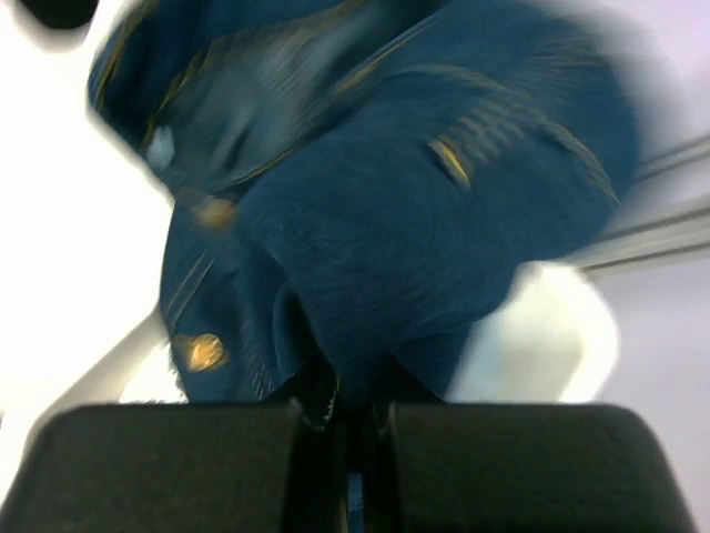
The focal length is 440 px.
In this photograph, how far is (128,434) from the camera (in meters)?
0.033

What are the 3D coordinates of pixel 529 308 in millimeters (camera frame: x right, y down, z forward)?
(147, 32, 373)

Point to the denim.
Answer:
[388, 211]

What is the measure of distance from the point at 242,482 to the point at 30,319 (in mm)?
433

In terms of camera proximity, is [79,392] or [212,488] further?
[79,392]

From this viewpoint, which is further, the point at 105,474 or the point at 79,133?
the point at 79,133

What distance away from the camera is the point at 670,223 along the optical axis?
380 mm

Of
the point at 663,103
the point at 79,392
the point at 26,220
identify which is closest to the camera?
the point at 79,392

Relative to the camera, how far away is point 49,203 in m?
0.382

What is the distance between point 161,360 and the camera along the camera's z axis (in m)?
0.381

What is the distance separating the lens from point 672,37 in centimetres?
53.5

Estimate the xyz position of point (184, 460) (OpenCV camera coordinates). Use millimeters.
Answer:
(-13, 14, 32)

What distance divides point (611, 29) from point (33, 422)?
0.724m

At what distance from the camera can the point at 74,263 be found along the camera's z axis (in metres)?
0.382

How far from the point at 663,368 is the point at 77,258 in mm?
547

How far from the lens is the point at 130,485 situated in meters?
0.031

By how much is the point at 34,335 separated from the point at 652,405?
54.9 centimetres

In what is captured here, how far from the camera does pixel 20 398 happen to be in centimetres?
35.7
